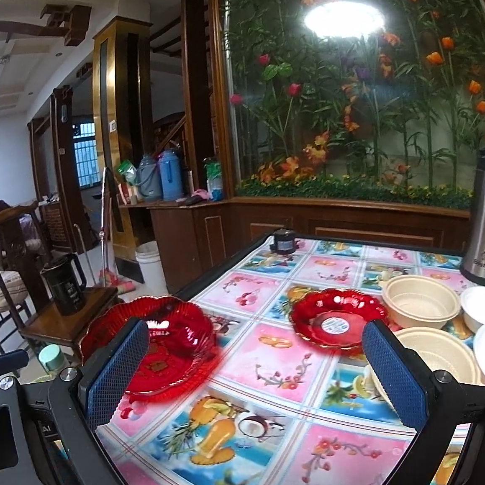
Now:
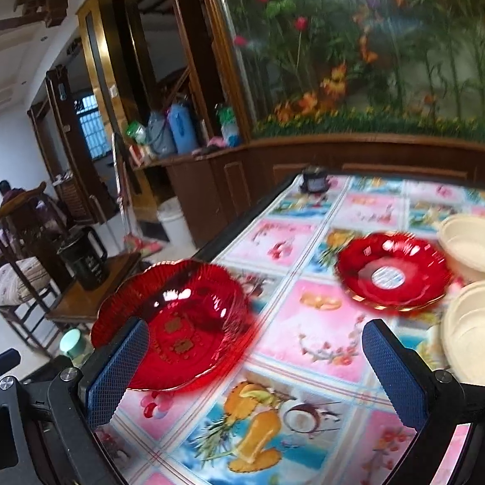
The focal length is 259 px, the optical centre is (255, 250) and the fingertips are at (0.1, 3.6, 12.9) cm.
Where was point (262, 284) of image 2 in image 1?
[228, 324]
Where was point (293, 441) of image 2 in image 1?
[245, 443]
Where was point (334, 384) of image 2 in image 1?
[281, 403]
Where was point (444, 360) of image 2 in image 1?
[376, 390]
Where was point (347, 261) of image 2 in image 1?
[301, 310]
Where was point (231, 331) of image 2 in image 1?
[200, 357]
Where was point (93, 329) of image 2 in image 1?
[83, 341]
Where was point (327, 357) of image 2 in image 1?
[276, 383]
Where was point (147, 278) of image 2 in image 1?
[132, 307]
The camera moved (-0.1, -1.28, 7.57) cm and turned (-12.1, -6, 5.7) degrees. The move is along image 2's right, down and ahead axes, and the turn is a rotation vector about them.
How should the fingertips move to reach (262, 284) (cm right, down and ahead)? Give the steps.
Match in image 1: (228, 324)
Lens distortion: too large to triangulate
Depth ≈ 36.3 cm
Right of the camera = (x - centre x) × depth / focal length = (262 - 255) × 36.3 / 259 = 1.0 cm
Down from the camera = (y - centre y) × depth / focal length = (284 - 250) × 36.3 / 259 = 4.8 cm
Offset = (right, down, depth) - fingertips = (1.0, 4.8, 36.3) - (0.1, 3.6, 12.9) = (0.9, 1.2, 23.4) cm
Would closing now pinch that exact spot? no
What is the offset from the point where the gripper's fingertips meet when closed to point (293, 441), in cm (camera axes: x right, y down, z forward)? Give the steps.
Match in image 1: (245, 443)
Lens distortion: significant, but it mostly cancels in the depth
Corrected for the turn = (245, 443) rotated by (12.1, 6, -5.7) degrees = (286, 368)
Parallax in y = 368 - 441 = -73 px
Pixels from centre = 368 - 250 = 118 px
Depth = (focal length × move down - pixels from centre × move ahead) / parallax = (259 × (-1.28) - 118 × 7.57) / (-73) = (-331.52 - 893.26) / (-73) = -1224.78 / (-73) = 16.8 cm
Right of the camera ≈ 3.1 cm
Down from the camera ≈ 15.7 cm
Offset = (right, down, depth) - fingertips = (3.1, 15.7, 16.8) - (0.1, 3.6, 12.9) = (3.0, 12.1, 3.9) cm
Would closing now pinch that exact spot? no
